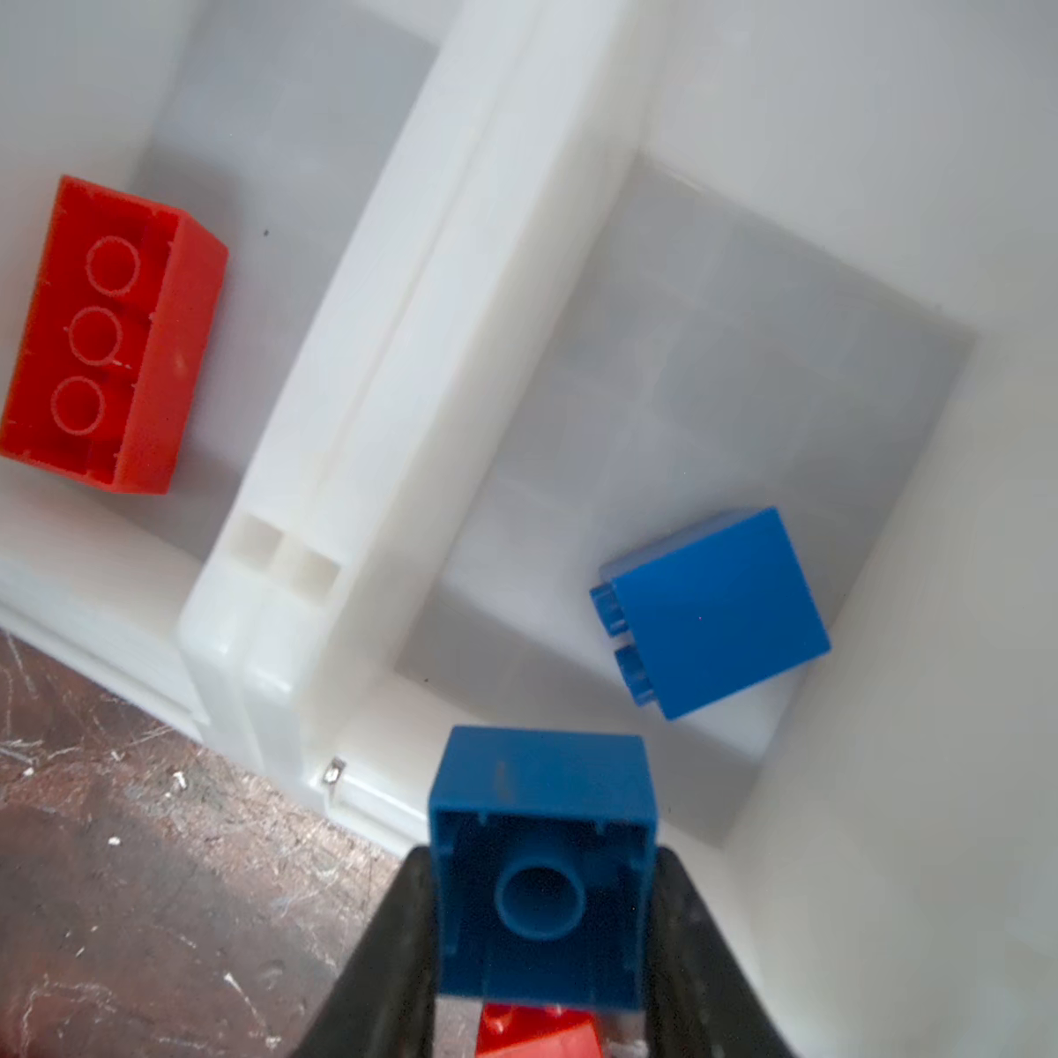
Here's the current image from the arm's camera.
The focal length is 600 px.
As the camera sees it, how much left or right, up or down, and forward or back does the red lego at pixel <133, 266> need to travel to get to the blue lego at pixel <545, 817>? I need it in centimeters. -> right by 10 cm, down by 10 cm, back by 6 cm
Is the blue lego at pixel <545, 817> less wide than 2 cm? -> no
